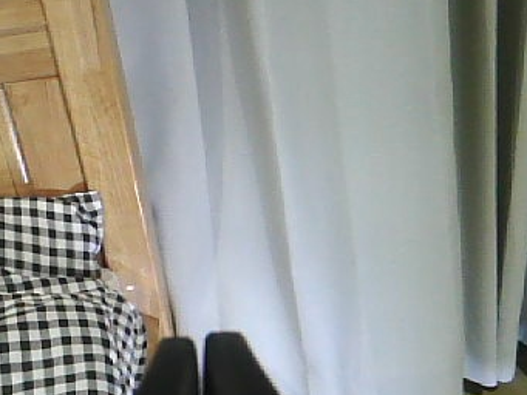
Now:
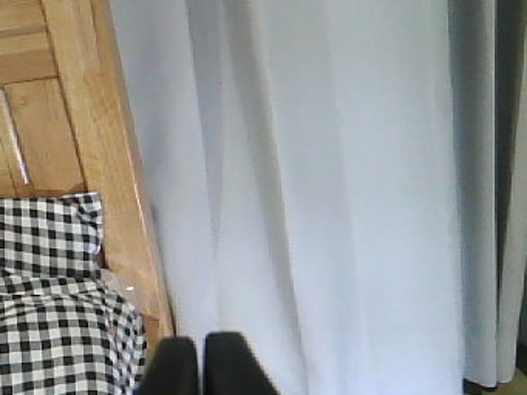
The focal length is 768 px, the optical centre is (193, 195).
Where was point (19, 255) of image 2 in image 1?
[19, 254]
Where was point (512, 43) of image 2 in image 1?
[513, 43]
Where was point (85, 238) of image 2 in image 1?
[86, 237]
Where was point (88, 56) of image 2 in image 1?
[89, 55]
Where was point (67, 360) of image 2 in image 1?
[67, 359]
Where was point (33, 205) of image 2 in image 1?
[33, 205]
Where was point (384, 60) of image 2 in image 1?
[384, 60]
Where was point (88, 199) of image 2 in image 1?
[89, 199]
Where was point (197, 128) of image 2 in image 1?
[197, 128]
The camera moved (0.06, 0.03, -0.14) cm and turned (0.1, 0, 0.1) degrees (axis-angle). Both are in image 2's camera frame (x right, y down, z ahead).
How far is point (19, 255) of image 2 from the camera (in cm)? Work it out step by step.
Match in image 1: (19, 254)
Lens distortion: small
With the camera's turn undone = (19, 254) rotated by (-0.1, 0, -0.1) degrees = (19, 256)
Parallax in y = 256 - 255 = 1 px, too small to triangulate
Depth ≈ 89.8 cm
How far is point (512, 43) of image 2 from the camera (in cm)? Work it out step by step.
Match in image 1: (513, 43)
Lens distortion: small
With the camera's turn undone = (513, 43) rotated by (-0.1, 0, -0.1) degrees = (513, 44)
Parallax in x = 513 - 512 = 1 px, too small to triangulate
Depth ≈ 105.1 cm
